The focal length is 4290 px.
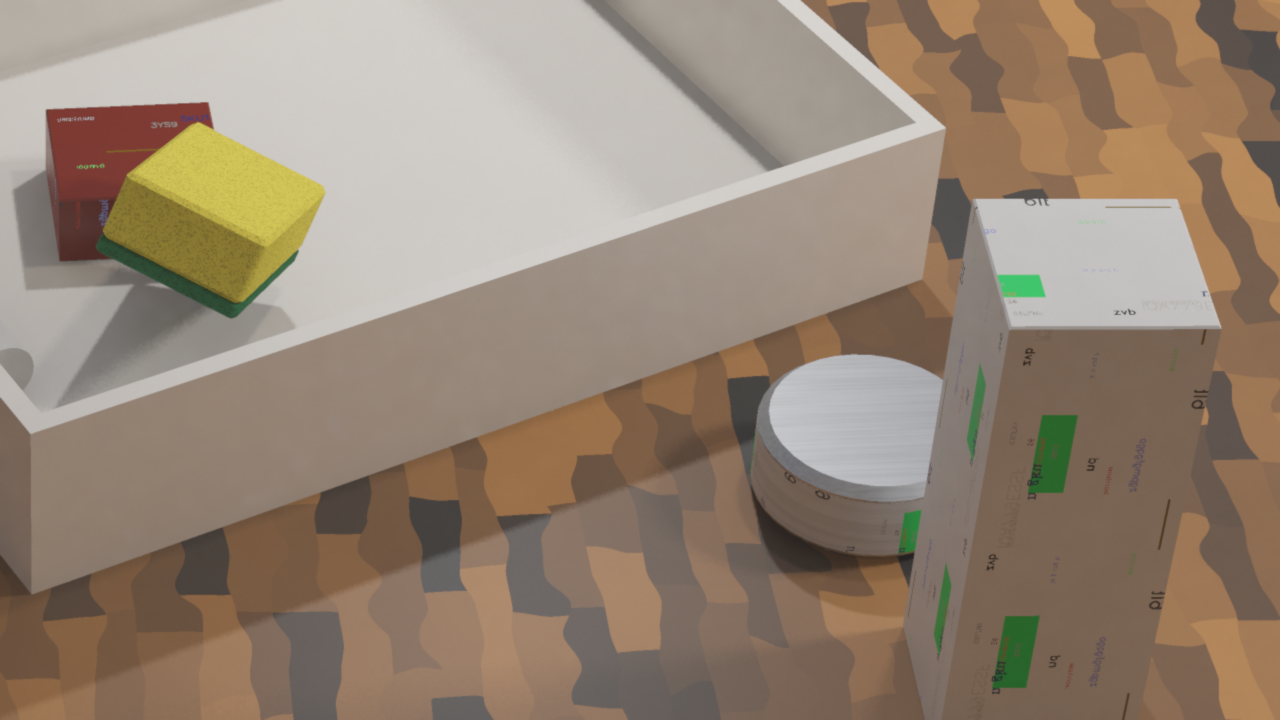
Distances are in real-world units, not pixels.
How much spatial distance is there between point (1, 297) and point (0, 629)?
0.19 m

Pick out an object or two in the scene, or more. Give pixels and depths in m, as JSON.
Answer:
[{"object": "can", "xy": [847, 453], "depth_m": 1.585}, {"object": "sponge", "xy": [211, 219], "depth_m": 1.581}]

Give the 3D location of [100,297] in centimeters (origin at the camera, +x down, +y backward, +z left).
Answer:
(-2.4, -167.2, 21.0)

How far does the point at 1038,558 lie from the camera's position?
1455mm

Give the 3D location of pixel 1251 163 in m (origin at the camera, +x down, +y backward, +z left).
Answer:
(-0.083, -1.813, -0.258)

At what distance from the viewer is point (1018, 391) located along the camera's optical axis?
4.617 ft

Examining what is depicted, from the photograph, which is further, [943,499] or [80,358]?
[80,358]

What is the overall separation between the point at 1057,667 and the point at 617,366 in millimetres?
248

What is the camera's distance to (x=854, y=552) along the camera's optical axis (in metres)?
1.59

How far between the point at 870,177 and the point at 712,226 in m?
0.07

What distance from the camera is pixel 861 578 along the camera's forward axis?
1.58 meters

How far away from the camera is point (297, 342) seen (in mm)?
1545

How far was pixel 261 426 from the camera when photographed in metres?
1.56

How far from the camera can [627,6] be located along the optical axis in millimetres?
1848

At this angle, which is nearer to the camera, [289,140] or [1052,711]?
[1052,711]

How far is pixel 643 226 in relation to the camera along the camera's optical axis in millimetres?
1617

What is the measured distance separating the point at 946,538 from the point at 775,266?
21.6cm

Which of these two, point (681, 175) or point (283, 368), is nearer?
point (283, 368)
